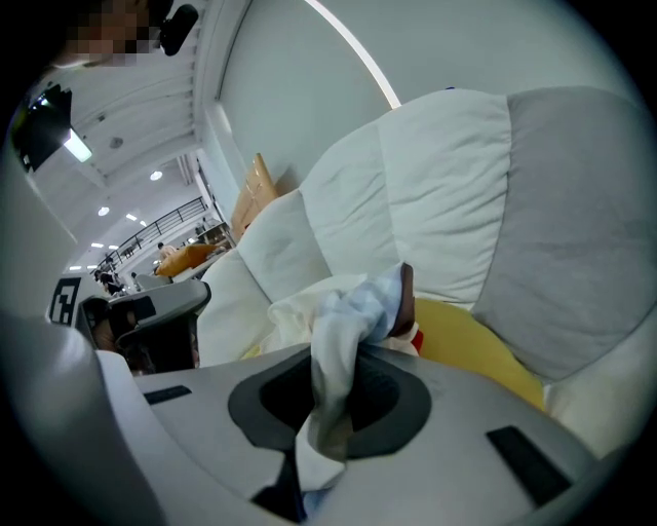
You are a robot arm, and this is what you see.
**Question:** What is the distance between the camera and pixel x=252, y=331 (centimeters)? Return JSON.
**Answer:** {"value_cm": 27.1}

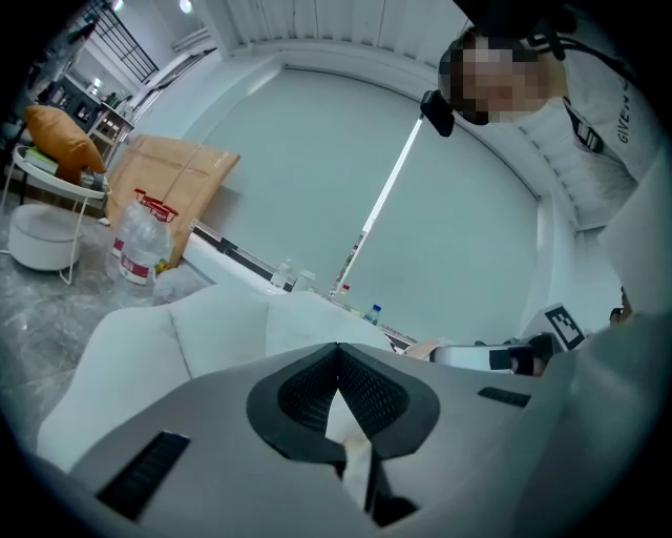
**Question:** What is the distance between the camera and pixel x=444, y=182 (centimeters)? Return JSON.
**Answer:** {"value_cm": 105.8}

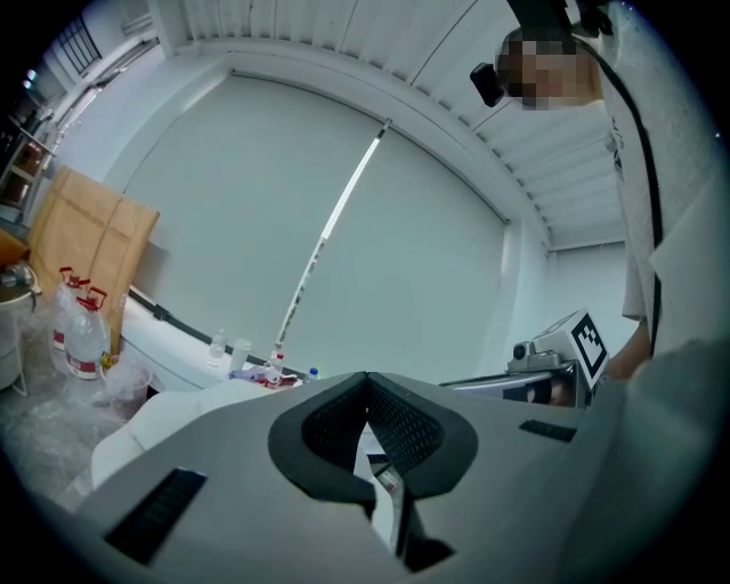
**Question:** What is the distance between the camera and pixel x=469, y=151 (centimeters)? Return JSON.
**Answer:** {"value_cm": 132.1}

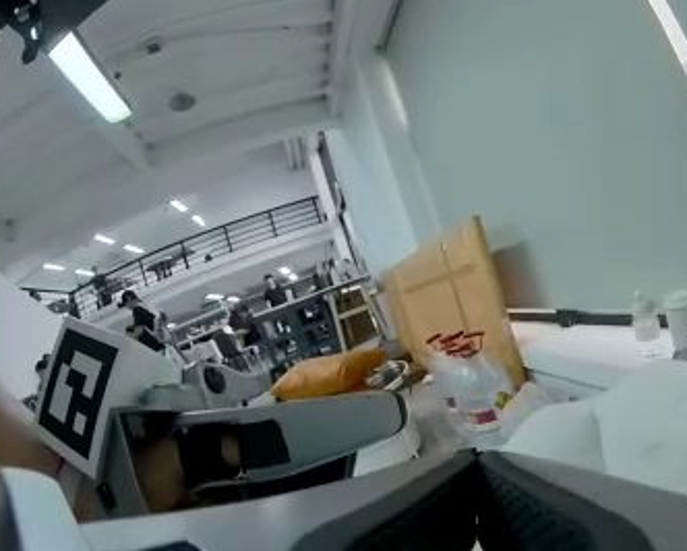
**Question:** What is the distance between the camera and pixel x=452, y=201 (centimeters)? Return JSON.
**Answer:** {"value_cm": 190.3}

